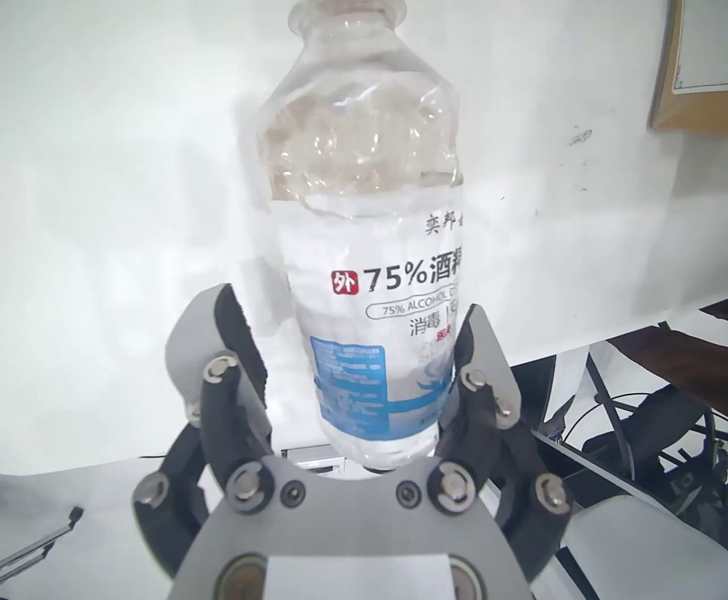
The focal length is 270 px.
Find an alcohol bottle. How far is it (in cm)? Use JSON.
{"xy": [365, 226], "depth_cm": 6.6}
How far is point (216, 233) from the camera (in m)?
0.115
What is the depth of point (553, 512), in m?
0.063
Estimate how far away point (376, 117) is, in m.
0.059
